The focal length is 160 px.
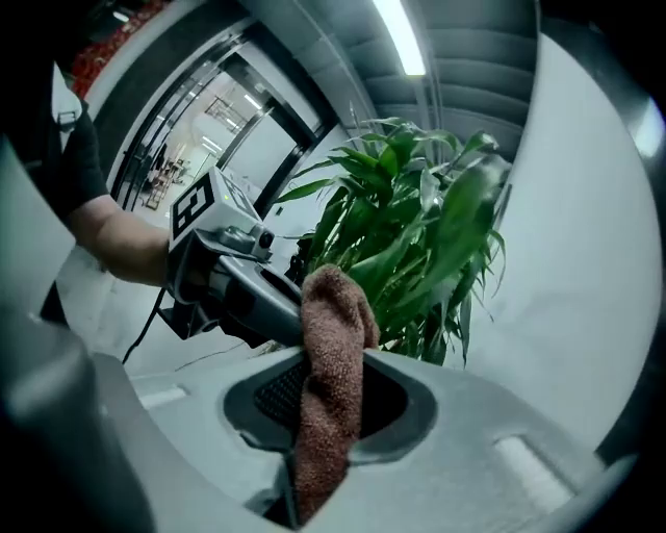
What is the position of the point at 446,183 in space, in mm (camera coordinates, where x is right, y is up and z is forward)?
(224, 165, 253)

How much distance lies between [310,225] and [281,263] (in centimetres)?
96.7

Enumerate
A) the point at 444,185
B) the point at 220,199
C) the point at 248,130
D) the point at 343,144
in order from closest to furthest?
the point at 220,199, the point at 444,185, the point at 248,130, the point at 343,144

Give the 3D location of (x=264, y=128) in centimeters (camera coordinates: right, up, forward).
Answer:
(-103.2, 203.9, 176.1)

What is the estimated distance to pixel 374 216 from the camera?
0.29m

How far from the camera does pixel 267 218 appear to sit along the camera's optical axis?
242.0cm

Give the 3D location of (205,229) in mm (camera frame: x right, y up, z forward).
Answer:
(-101, 29, 100)

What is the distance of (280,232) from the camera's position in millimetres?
2710

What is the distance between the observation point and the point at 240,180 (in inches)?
77.78

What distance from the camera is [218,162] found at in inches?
63.41

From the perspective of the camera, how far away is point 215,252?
9.9cm

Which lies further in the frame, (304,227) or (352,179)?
(304,227)

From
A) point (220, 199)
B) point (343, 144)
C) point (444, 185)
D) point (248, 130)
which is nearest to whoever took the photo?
point (220, 199)

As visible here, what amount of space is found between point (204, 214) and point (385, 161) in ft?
1.03

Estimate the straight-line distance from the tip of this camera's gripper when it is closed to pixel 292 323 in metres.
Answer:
0.03

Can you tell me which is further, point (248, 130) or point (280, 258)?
point (280, 258)

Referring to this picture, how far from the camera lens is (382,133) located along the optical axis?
6.203ft

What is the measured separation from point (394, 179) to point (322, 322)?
0.31 m

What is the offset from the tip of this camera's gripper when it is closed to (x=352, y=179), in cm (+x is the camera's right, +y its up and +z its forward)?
(4.6, 24.5, 21.3)

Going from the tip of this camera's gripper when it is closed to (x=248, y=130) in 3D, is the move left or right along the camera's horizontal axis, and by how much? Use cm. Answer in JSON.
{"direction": "left", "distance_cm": 120.5}

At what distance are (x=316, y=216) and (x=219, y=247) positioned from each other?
10.196 feet

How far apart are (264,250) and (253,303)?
3.13 inches

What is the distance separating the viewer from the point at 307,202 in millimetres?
2750

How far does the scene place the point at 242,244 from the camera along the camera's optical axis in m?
0.13

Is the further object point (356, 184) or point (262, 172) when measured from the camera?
point (262, 172)

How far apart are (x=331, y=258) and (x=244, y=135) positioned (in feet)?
8.34
